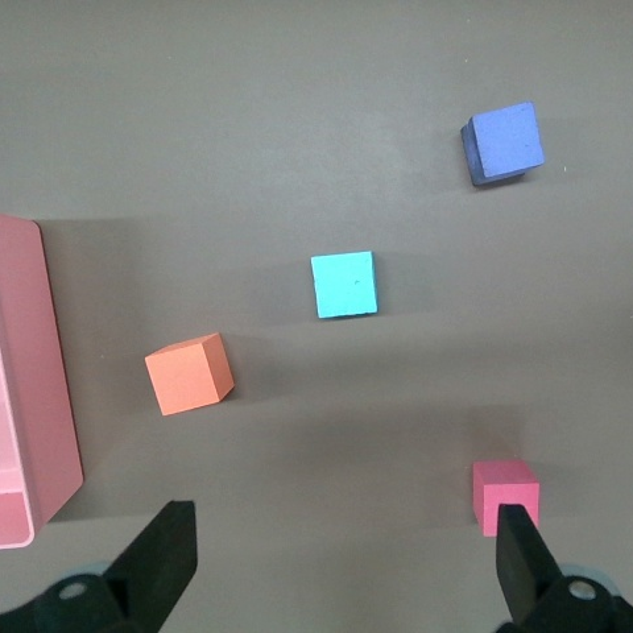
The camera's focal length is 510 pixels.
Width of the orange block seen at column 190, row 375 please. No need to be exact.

Just about 8 cm.

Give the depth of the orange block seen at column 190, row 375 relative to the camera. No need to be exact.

Looks like 50 cm.

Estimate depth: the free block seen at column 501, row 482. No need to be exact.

Somewhere near 54 cm.

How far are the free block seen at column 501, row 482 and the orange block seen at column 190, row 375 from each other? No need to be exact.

Roughly 34 cm in a straight line.

